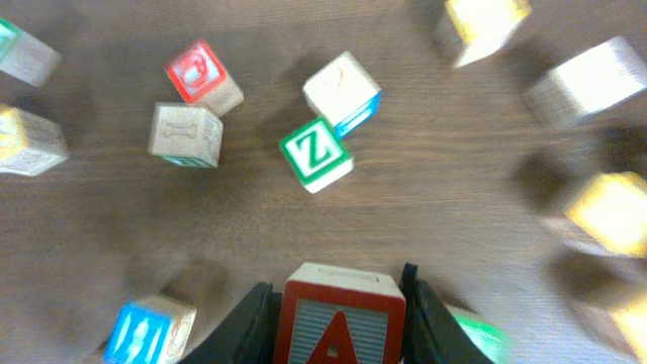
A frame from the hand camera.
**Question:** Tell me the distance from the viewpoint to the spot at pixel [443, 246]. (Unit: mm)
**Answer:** About 198 mm.

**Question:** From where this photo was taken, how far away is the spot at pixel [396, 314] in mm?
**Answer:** About 73 mm.

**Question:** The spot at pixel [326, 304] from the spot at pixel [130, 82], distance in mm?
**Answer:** About 240 mm.

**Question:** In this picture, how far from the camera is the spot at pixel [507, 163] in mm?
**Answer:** About 202 mm.

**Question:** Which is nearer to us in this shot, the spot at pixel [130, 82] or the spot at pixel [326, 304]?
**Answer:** The spot at pixel [326, 304].

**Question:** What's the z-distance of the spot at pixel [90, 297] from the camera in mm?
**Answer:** About 215 mm.

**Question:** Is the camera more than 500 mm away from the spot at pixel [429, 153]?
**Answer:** Nope.

